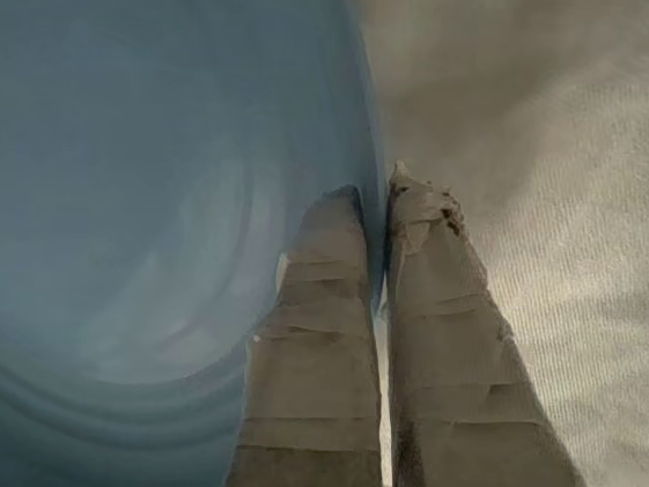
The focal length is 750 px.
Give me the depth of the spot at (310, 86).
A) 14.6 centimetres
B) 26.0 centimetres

A

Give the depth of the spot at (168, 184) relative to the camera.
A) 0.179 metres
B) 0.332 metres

A

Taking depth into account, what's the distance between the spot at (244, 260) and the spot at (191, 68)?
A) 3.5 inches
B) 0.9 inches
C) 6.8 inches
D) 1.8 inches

D

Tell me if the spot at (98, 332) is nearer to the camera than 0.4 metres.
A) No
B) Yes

B

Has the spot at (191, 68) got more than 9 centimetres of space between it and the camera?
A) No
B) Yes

B

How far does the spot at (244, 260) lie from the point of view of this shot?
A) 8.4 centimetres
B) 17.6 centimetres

B

